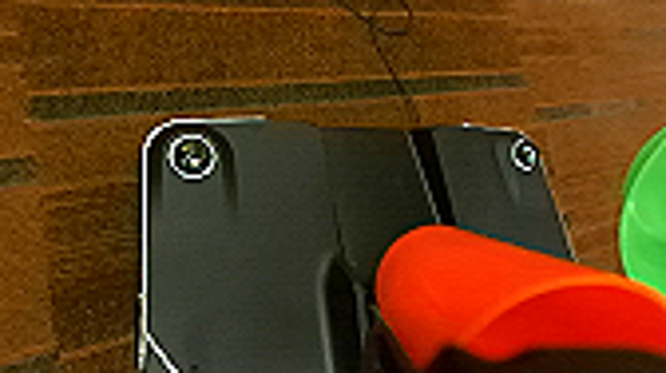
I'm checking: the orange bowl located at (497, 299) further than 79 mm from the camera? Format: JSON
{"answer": true}
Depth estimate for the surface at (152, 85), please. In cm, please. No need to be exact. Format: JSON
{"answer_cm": 74}
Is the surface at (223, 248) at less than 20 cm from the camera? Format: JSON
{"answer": false}
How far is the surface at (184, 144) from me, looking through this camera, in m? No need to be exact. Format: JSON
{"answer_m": 0.43}
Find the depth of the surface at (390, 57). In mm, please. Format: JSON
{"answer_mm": 927}
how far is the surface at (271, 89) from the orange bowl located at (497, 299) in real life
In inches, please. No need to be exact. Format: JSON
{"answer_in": 30}
